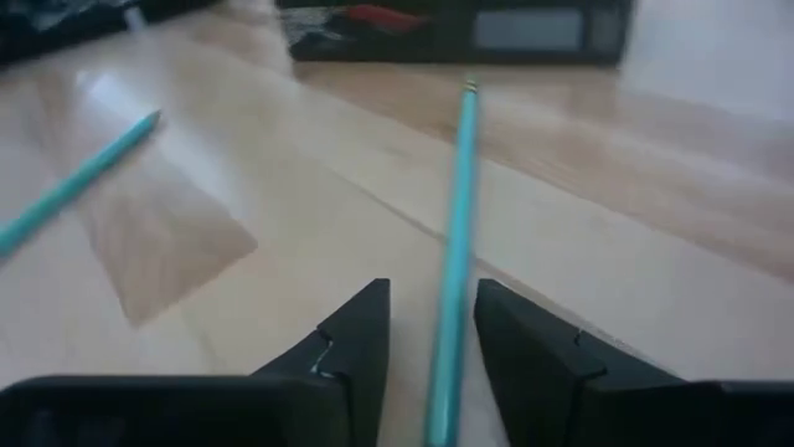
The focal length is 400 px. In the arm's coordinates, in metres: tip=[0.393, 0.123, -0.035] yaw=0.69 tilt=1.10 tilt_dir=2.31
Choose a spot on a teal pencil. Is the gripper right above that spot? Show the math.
Teal pencil: pixel (450, 324)
Going straight down, the gripper lands at: (438, 302)
Error right in the picture ≈ 0.003 m
Error up in the picture ≈ -0.007 m
Picture right, in the arm's axes = (cos(yaw), sin(yaw)) = (cos(0.69), sin(0.69)) = (0.771, 0.637)
Picture up, in the arm's axes = (-sin(yaw), cos(yaw)) = (-0.637, 0.771)
Move = error right × picture right + error up × picture up = 0.003 × (0.771, 0.637) + (-0.007) × (-0.637, 0.771) = (0.007, -0.003) m
Target = tip + move = (0.393, 0.123) + (0.007, -0.003) = (0.400, 0.120) m
Length of the move = √(0.007² + (-0.003)²) = 0.008 m
Lined up (within 0.02 m)? 0.008 < 0.02, so yes
